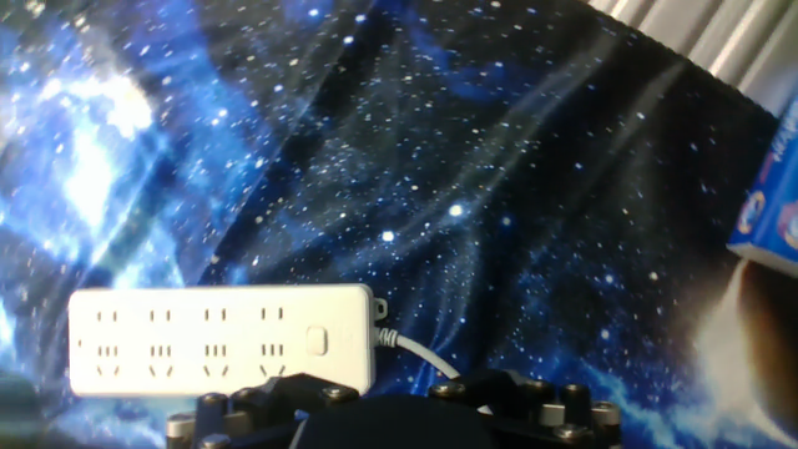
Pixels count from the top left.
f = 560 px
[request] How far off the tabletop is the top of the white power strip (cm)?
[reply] about 2.9 centimetres
